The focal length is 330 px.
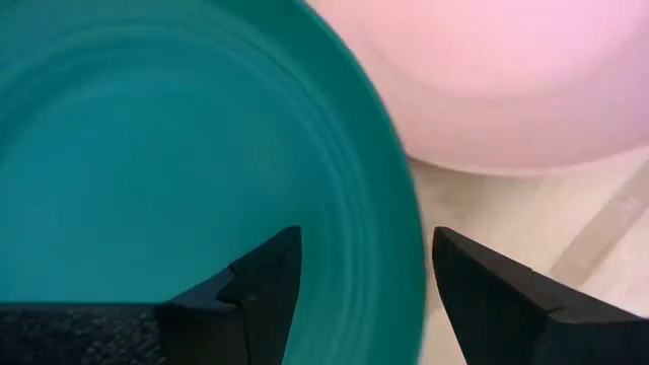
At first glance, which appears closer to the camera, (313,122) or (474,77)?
(313,122)

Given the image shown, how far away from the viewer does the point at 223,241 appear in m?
0.137

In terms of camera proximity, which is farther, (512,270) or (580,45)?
(580,45)

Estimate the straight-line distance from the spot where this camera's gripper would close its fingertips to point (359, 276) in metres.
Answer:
0.021

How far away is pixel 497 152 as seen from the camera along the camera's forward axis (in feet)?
0.450

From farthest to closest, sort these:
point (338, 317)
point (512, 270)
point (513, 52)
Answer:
point (513, 52)
point (338, 317)
point (512, 270)

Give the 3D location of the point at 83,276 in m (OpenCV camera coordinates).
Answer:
(-0.108, 0.040, 0.143)

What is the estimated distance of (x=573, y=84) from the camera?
0.146 metres

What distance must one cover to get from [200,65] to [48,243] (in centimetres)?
10.5

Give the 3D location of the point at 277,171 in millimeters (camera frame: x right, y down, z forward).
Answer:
(-20, -6, 134)

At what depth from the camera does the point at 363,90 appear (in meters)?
0.120

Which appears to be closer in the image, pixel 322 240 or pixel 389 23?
pixel 322 240

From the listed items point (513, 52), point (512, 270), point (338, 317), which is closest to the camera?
point (512, 270)

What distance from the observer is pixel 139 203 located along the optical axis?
141mm

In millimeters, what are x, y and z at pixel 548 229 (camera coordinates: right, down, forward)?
(109, 22, 161)

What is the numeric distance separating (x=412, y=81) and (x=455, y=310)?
0.112 meters

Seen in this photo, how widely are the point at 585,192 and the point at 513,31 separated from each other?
8.6cm

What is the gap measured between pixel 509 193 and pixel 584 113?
4.6cm

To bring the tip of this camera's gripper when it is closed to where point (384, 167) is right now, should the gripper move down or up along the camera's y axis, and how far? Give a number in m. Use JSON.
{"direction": "up", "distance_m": 0.026}

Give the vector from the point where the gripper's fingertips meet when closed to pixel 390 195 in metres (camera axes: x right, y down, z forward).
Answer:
(0.013, -0.016, 0.011)

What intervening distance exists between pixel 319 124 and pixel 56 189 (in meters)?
0.121

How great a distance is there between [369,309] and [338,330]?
15mm

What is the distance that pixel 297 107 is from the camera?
129 millimetres

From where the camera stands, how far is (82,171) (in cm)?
14.3

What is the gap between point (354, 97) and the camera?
121mm

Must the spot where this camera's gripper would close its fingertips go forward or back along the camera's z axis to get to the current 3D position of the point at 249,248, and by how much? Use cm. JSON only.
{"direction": "forward", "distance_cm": 2.6}

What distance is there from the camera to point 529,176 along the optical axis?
6.43 inches
